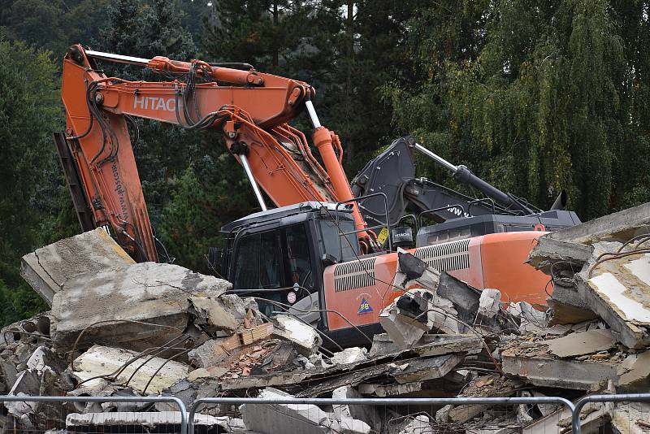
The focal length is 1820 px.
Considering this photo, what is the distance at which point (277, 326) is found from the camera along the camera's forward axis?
20703 millimetres

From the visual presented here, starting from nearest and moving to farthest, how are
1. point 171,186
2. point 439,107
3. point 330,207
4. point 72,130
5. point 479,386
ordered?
1. point 479,386
2. point 330,207
3. point 72,130
4. point 439,107
5. point 171,186

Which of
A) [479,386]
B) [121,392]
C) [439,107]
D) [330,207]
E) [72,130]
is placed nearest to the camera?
[479,386]

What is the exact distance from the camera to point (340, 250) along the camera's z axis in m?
23.8

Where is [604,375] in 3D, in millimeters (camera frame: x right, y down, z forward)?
(2068, 1171, 13484)

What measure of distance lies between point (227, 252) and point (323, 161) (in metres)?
2.95

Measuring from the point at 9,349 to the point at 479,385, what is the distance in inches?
407

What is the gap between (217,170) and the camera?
5194cm

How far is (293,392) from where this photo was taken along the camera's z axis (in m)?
17.0

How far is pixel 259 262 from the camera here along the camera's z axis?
24.3 metres

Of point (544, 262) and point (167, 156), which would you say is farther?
point (167, 156)

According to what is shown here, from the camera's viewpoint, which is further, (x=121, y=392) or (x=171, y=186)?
(x=171, y=186)

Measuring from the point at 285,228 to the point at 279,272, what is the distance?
64cm

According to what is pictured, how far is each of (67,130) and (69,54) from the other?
1.31 m

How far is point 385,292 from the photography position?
70.9ft

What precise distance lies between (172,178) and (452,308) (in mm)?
49771

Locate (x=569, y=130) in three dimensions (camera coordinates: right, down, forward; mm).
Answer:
(5300, -1878, 39500)

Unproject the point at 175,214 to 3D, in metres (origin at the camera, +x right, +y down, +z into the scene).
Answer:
(-4.12, -0.08, 50.25)

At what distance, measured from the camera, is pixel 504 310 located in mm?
19344

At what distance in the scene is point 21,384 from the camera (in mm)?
19937

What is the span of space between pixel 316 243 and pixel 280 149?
4.17 meters

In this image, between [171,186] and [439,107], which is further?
[171,186]

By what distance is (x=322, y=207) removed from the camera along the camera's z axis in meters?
23.7
